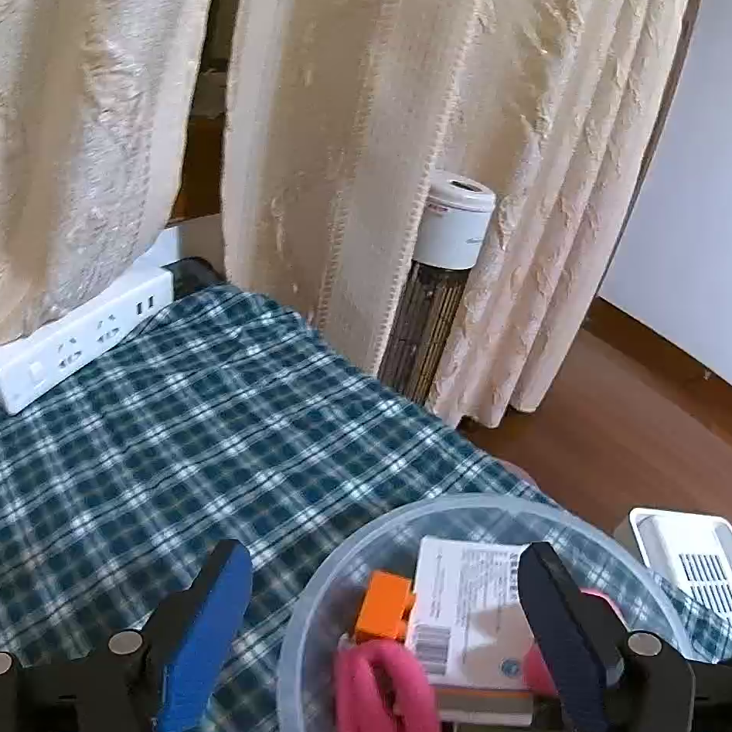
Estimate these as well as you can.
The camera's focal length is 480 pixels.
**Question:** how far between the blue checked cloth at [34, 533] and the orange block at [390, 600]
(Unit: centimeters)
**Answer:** 20.7 centimeters

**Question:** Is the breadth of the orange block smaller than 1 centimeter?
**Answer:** no

